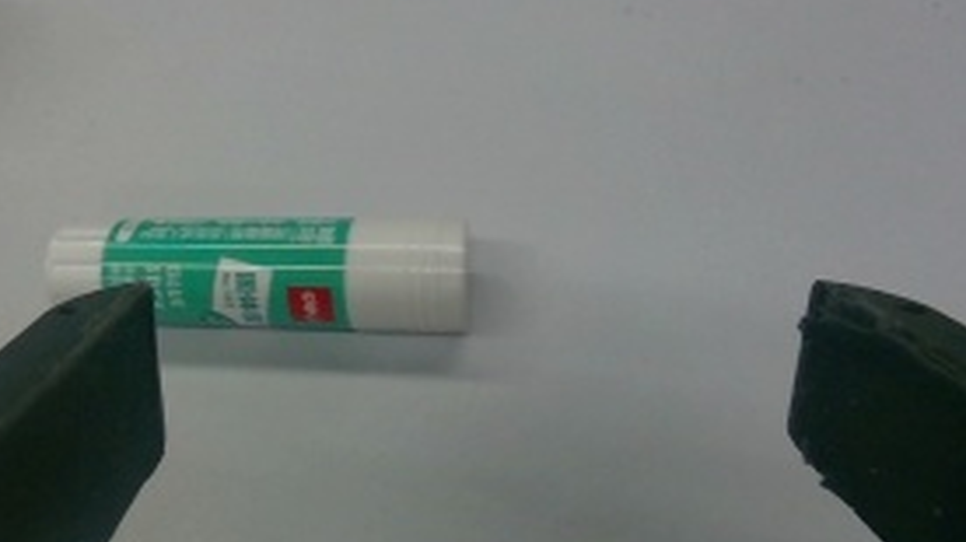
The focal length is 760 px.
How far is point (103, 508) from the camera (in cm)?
8.2
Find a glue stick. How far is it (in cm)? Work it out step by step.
Pixel: (264, 274)
Endpoints: (46, 266), (466, 278)
Size in pixels = √((466 - 46)² + (278 - 266)²) = 420 px
Real size ≈ 9.4 cm
Distance from the camera = focal length × real size / size in pixels = 760 × 9.4 / 420 = 17.0 cm
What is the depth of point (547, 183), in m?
0.195
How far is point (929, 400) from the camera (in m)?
0.074
